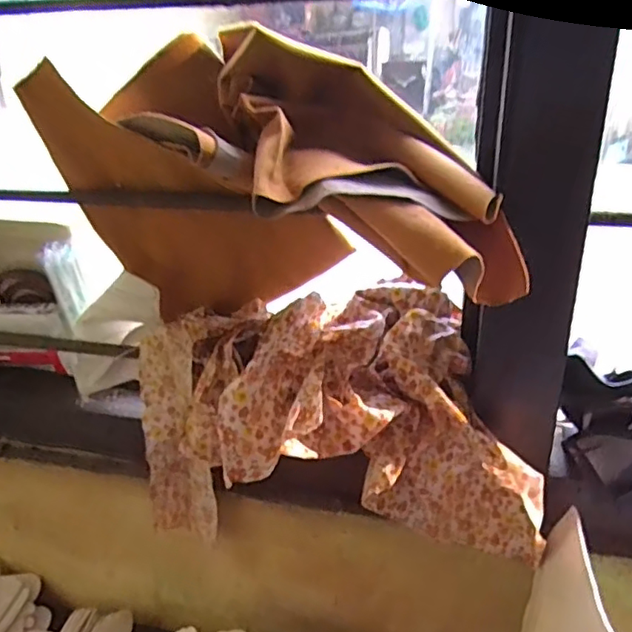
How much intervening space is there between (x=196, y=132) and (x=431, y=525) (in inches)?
13.74

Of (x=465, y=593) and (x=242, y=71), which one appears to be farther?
(x=465, y=593)

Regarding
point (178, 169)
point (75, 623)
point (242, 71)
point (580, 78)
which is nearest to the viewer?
point (580, 78)

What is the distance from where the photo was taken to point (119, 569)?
589 millimetres

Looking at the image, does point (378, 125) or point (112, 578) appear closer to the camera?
point (378, 125)

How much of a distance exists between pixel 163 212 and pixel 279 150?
0.469 ft

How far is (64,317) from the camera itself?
54.3 centimetres

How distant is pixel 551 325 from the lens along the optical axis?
0.404 metres

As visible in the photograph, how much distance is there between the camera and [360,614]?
1.732ft

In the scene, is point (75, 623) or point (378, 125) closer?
point (378, 125)

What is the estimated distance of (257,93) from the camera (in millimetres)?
411

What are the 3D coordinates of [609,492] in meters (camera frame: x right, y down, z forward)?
(0.210, 0.126, 0.418)

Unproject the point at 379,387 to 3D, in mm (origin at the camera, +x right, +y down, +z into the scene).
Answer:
(48, 54, 444)

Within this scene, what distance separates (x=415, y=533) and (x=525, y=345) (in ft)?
0.602

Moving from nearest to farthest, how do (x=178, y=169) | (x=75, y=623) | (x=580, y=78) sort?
(x=580, y=78) < (x=178, y=169) < (x=75, y=623)

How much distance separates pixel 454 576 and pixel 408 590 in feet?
0.142

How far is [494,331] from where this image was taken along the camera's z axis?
41.6 centimetres

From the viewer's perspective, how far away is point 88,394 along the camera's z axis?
554 mm

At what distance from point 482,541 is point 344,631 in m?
0.173

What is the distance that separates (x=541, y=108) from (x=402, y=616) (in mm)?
426

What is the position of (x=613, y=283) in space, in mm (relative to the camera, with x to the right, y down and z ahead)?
(566, -63, 1115)

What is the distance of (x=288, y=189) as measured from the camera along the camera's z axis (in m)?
0.392

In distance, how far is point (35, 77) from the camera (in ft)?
1.384
